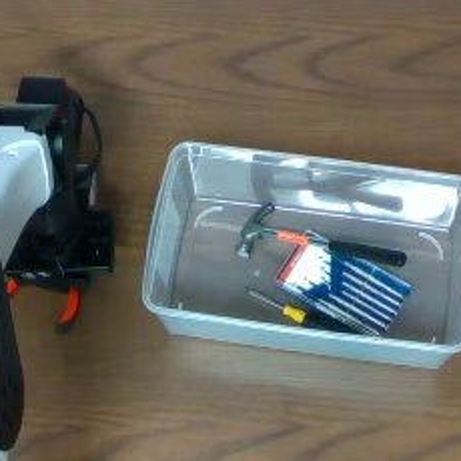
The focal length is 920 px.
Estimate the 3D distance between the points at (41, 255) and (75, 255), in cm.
3.1
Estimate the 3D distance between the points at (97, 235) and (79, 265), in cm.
3.6
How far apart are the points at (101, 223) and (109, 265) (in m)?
0.05
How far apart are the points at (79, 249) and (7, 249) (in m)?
0.23
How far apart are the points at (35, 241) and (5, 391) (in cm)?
28.7
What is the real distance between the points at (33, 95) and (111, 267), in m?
0.17
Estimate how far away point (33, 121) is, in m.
0.69
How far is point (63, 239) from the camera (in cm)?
82.0
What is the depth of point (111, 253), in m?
0.86
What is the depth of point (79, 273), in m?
0.88
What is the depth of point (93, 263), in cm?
86.0
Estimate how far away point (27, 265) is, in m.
0.86
